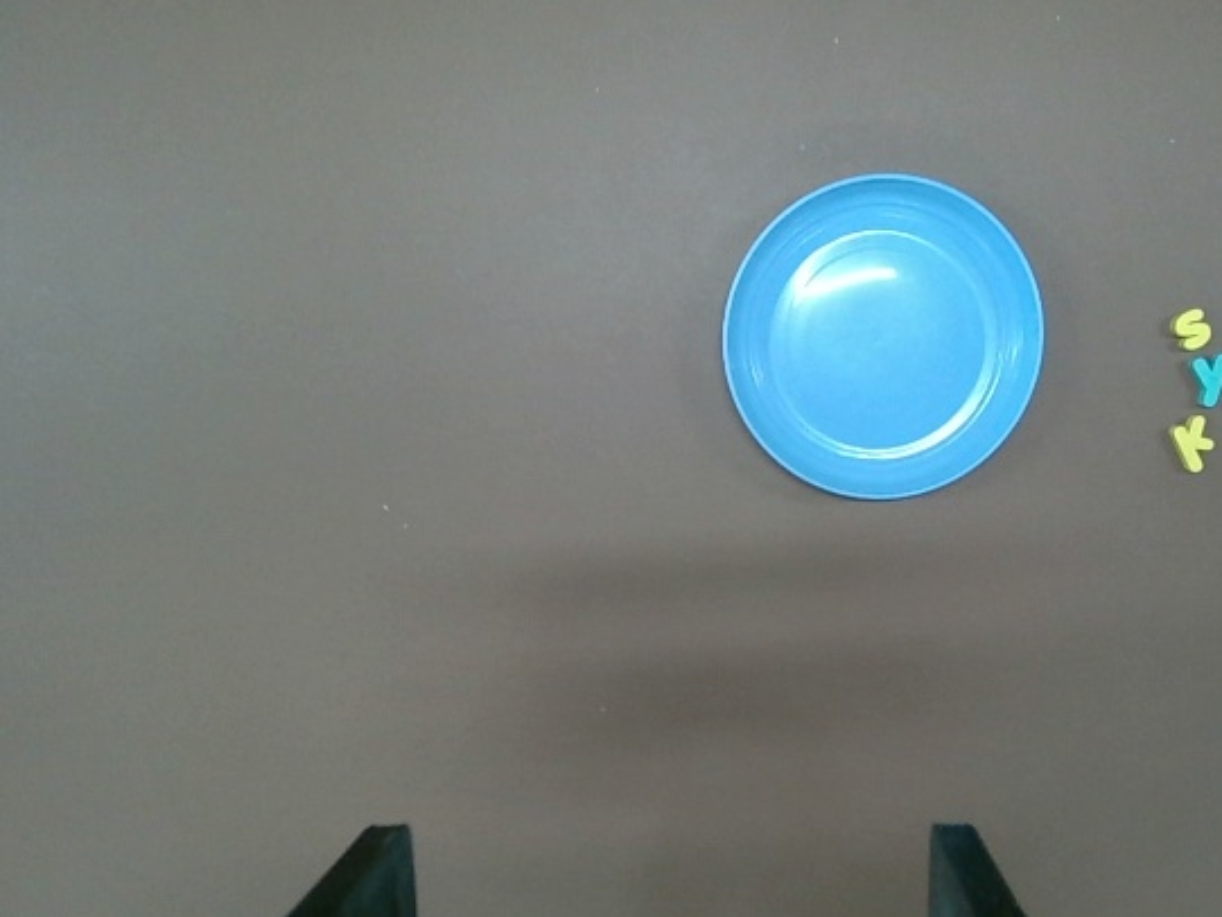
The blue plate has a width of 19.9 cm.
